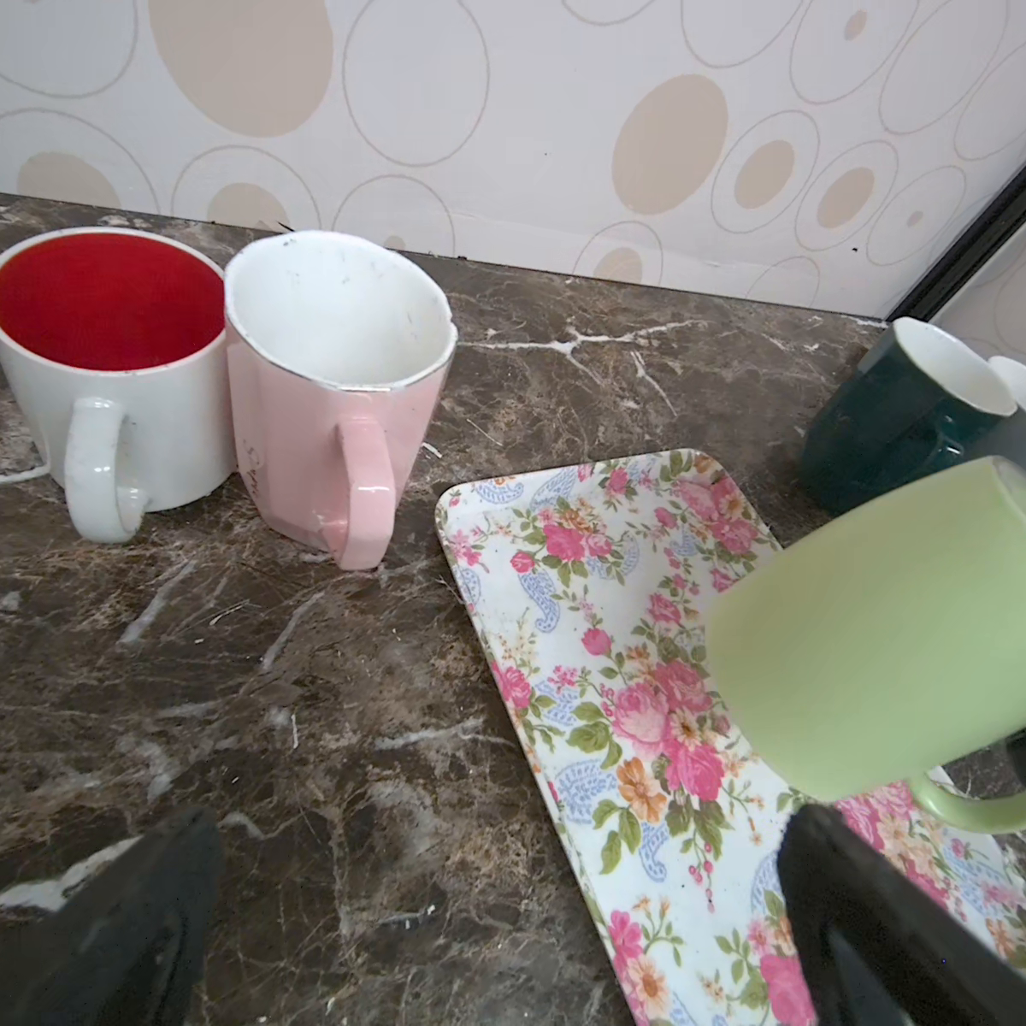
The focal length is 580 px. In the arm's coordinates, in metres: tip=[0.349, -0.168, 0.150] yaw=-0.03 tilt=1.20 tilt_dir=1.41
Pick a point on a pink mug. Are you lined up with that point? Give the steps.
Pink mug: at (338, 315)
Going straight down, the gripper lands at: (373, 942)
Gap right in the image ≈ -0.056 m
Gap up in the image ≈ 0.196 m
Image right, in the arm's axes = (cos(yaw), sin(yaw)) = (cos(-0.03), sin(-0.03)) = (1.000, -0.030)
Image up, in the arm's axes = (-sin(yaw), cos(yaw)) = (0.030, 1.000)
Move = gap right × image right + gap up × image up = -0.056 × (1.000, -0.030) + 0.196 × (0.030, 1.000) = (-0.050, 0.198) m
Target = tip + move = (0.349, -0.168) + (-0.050, 0.198) = (0.299, 0.030) m
Length of the move = √((-0.050)² + 0.198²) = 0.204 m
Lined up (within 0.02 m)? 0.204 ≥ 0.02, so no
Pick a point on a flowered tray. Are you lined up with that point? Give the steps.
Flowered tray: at (594, 553)
Going straight down, the gripper lands at: (373, 942)
Gap right in the image ≈ 0.099 m
Gap up in the image ≈ 0.171 m
Image right, in the arm's axes = (cos(yaw), sin(yaw)) = (cos(-0.03), sin(-0.03)) = (1.000, -0.030)
Image up, in the arm's axes = (-sin(yaw), cos(yaw)) = (0.030, 1.000)
Move = gap right × image right + gap up × image up = 0.099 × (1.000, -0.030) + 0.171 × (0.030, 1.000) = (0.104, 0.168) m
Target = tip + move = (0.349, -0.168) + (0.104, 0.168) = (0.453, 0.000) m
Length of the move = √(0.104² + 0.168²) = 0.198 m
Lined up (within 0.02 m)? 0.198 ≥ 0.02, so no
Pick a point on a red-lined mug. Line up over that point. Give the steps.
Red-lined mug: at (98, 304)
Going straight down, the gripper lands at: (373, 942)
Gap right in the image ≈ -0.156 m
Gap up in the image ≈ 0.202 m
Image right, in the arm's axes = (cos(yaw), sin(yaw)) = (cos(-0.03), sin(-0.03)) = (1.000, -0.030)
Image up, in the arm's axes = (-sin(yaw), cos(yaw)) = (0.030, 1.000)
Move = gap right × image right + gap up × image up = -0.156 × (1.000, -0.030) + 0.202 × (0.030, 1.000) = (-0.150, 0.207) m
Target = tip + move = (0.349, -0.168) + (-0.150, 0.207) = (0.199, 0.039) m
Length of the move = √((-0.150)² + 0.207²) = 0.256 m
Lined up already (within 0.02 m)? 0.256 ≥ 0.02, so no
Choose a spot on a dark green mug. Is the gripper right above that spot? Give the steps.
Dark green mug: at (925, 397)
Going straight down, the gripper lands at: (373, 942)
Gap right in the image ≈ 0.276 m
Gap up in the image ≈ 0.246 m
Image right, in the arm's axes = (cos(yaw), sin(yaw)) = (cos(-0.03), sin(-0.03)) = (1.000, -0.030)
Image up, in the arm's axes = (-sin(yaw), cos(yaw)) = (0.030, 1.000)
Move = gap right × image right + gap up × image up = 0.276 × (1.000, -0.030) + 0.246 × (0.030, 1.000) = (0.283, 0.238) m
Target = tip + move = (0.349, -0.168) + (0.283, 0.238) = (0.632, 0.070) m
Length of the move = √(0.283² + 0.238²) = 0.370 m
Lined up (within 0.02 m)? 0.370 ≥ 0.02, so no
